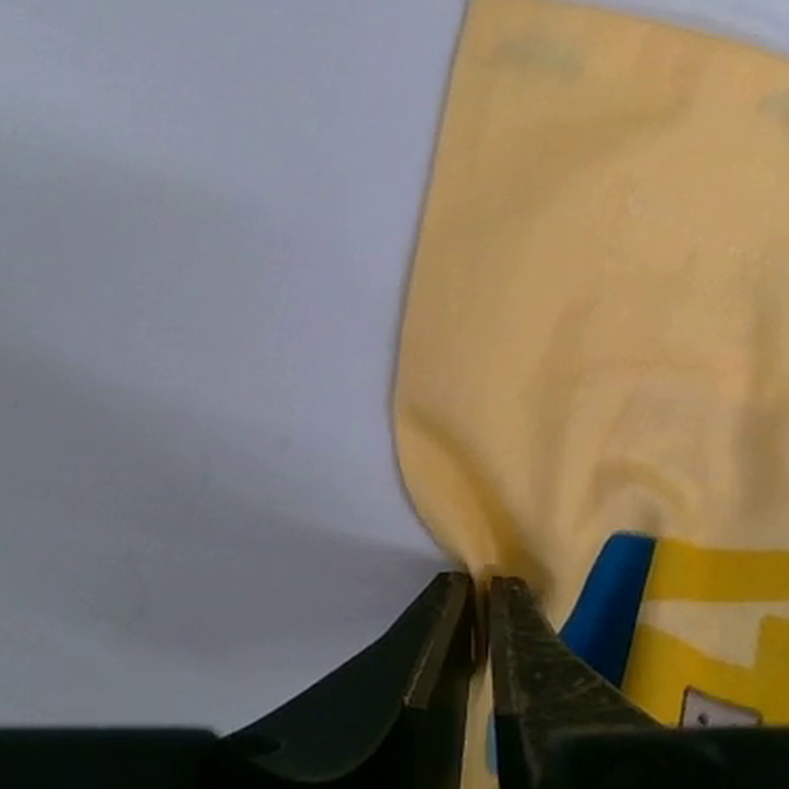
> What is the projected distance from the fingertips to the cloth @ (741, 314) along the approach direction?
4.5 centimeters.
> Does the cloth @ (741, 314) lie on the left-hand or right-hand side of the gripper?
Right.
